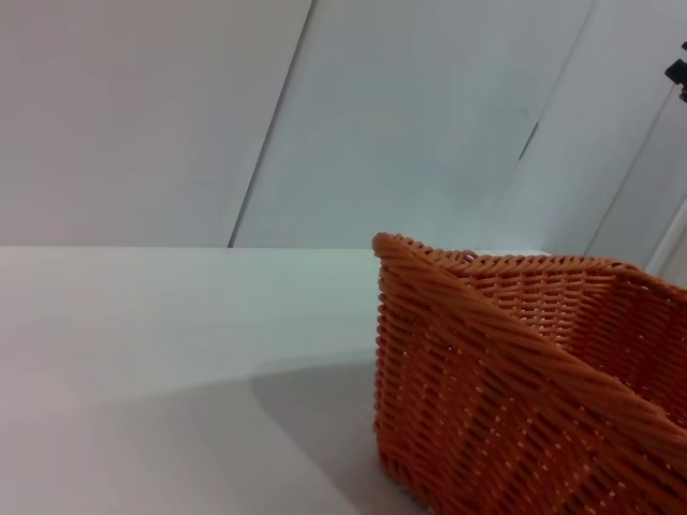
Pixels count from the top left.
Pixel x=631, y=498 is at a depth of twenty-three centimetres.
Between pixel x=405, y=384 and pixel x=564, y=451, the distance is eight centimetres.
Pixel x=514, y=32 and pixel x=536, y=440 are forty-seven centimetres apart.
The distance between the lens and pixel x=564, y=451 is twenty-five centimetres.
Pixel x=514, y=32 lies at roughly sixty-two centimetres from the camera.
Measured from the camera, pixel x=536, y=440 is twenty-six centimetres away.
